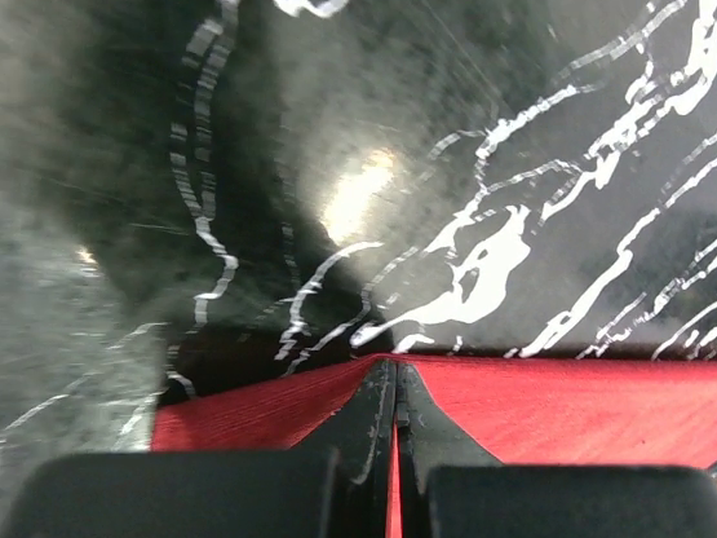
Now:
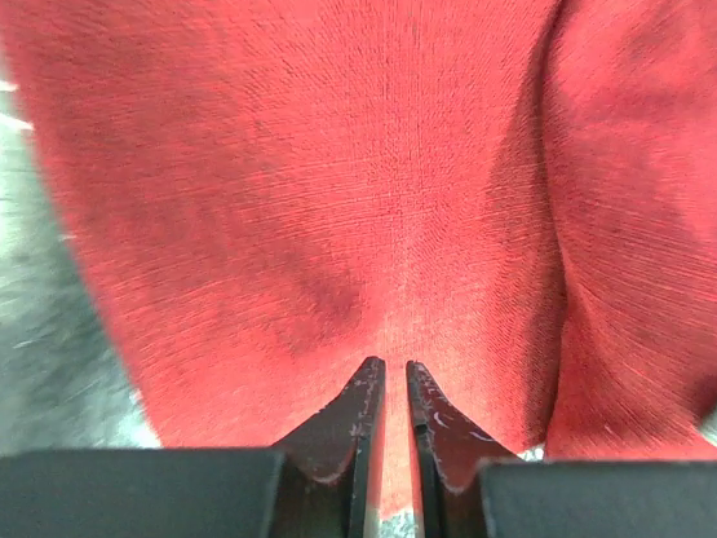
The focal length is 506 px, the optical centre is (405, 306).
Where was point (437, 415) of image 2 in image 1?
on the gripper
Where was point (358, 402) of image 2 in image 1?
on the gripper
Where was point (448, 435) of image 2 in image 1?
on the gripper
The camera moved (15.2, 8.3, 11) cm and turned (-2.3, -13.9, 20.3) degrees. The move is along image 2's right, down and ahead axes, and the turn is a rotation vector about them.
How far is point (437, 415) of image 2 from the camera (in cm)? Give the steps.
Same point in image 1: it moves with the camera, so can't triangulate
Depth by eye ≈ 9.9 cm
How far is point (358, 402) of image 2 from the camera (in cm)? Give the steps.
Same point in image 1: it moves with the camera, so can't triangulate
Depth by eye ≈ 10.7 cm
